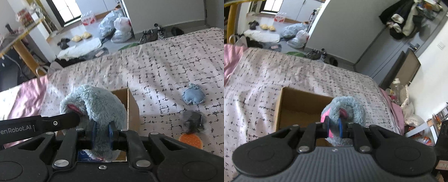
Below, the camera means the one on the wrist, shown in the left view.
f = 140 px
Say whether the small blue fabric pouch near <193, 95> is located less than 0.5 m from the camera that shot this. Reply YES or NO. YES
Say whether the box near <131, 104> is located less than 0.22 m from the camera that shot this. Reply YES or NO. NO
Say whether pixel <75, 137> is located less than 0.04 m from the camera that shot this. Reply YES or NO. NO
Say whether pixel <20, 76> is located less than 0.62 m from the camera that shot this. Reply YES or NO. NO
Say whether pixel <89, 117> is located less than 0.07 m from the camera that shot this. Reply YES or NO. NO
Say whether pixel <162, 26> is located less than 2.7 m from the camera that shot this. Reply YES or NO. YES
